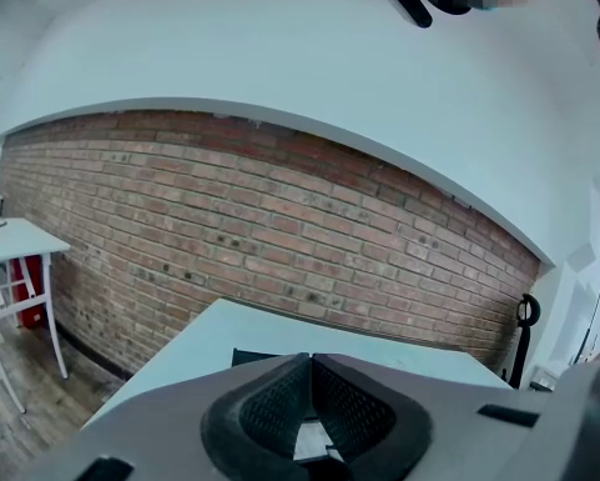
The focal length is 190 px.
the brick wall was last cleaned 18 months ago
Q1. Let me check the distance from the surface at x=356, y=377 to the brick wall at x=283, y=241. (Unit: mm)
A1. The vector from the surface at x=356, y=377 to the brick wall at x=283, y=241 has a length of 619 mm.

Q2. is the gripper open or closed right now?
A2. closed, the tips are touching

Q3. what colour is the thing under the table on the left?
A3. red

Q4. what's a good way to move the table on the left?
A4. lift it by the frame, don't drag it

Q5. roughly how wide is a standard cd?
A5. about 12 cm

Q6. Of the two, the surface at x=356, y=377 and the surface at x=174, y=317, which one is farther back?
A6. Depth comparison of the surface at x=356, y=377 and the surface at x=174, y=317: the farther is the surface at x=174, y=317.

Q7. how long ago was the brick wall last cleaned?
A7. it was last cleaned 18 months ago.

